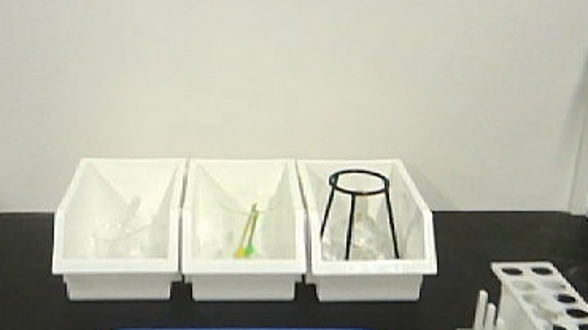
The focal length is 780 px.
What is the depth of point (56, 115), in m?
1.169
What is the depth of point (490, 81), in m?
1.165
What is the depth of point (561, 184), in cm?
123.6
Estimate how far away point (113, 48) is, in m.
1.130
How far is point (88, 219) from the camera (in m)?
1.150
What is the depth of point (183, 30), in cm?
112.4
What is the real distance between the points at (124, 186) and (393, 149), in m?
0.410
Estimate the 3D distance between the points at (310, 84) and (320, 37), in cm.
7.1
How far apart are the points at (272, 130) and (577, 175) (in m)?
0.483
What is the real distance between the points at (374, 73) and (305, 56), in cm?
10.4
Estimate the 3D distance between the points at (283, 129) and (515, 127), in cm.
35.5
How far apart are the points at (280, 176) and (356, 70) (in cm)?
19.3
